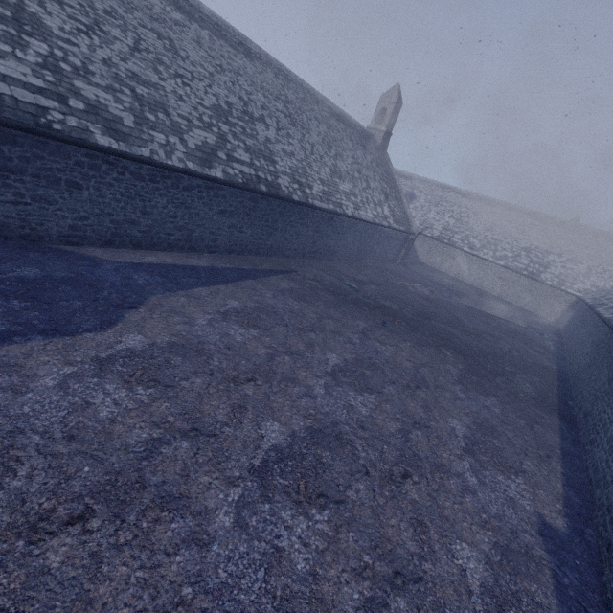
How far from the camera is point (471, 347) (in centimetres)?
1309

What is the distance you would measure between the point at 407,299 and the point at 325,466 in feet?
43.6

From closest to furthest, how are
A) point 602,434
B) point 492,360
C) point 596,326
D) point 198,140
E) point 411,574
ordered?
point 411,574
point 602,434
point 198,140
point 492,360
point 596,326

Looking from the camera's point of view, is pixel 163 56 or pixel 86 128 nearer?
pixel 86 128

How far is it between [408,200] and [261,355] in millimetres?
36501

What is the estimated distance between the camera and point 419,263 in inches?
1273

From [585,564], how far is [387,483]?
342 centimetres

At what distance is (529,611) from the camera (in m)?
3.99

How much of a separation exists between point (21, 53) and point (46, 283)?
18.5 ft

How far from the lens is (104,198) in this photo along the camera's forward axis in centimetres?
882

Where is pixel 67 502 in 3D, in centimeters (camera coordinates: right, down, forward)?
(-261, 214, 335)

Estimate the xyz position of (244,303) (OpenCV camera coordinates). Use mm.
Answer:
(-1883, -102, 9344)

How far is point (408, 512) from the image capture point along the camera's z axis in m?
4.70

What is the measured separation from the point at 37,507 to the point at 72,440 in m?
0.85

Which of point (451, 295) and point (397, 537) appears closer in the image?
point (397, 537)

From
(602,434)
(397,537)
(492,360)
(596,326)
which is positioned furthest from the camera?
(596,326)

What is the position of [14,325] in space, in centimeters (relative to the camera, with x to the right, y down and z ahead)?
(-512, 33, 538)

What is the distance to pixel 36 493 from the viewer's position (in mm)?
3320

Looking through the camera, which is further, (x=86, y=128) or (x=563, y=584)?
(x=86, y=128)

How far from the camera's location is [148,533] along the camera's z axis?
3.35 meters

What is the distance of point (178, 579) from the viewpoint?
3.08 m

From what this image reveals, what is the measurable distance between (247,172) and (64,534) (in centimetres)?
1183

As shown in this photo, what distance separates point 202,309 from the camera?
810 cm
